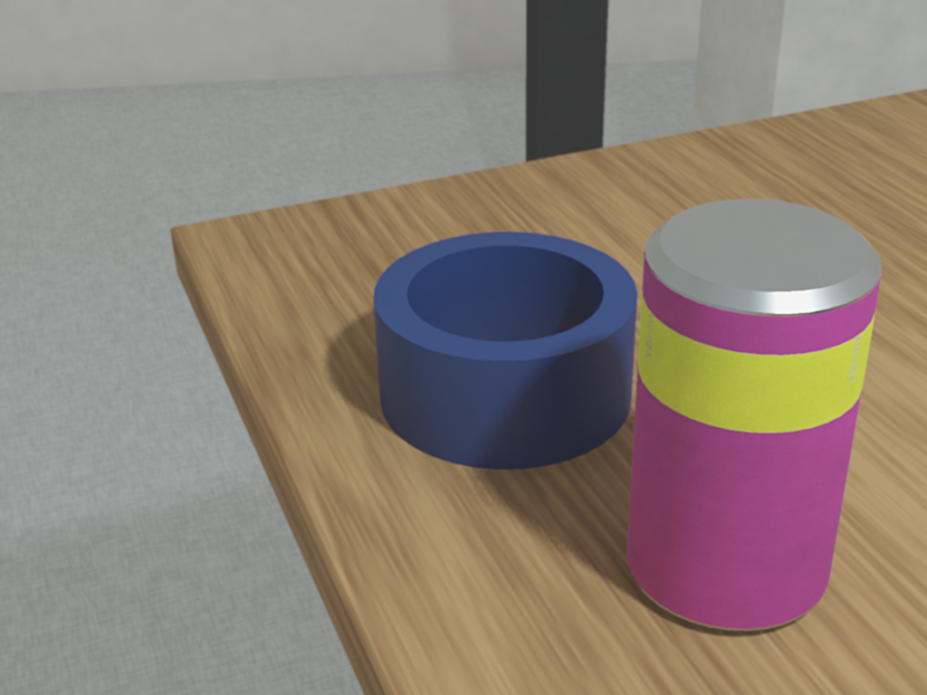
Find the distance between the point at (482, 289) and the point at (785, 445). Use centimeters. Just the number.
20.1
is the camera less than 60 cm away from the can at (746, 408)
Yes
I want to know how far the can at (746, 408) is from the point at (15, 680). Use centimeters. Just the number.
114.9
depth check: the point at (406, 639) vs the point at (15, 680), which is farther
point at (15, 680)
Determine whether the point at (625, 333) or the point at (808, 283) is closer to the camera.
point at (808, 283)
How far off is the point at (482, 289) from whoever took this picture (centimeters)? Just the number.
53.6
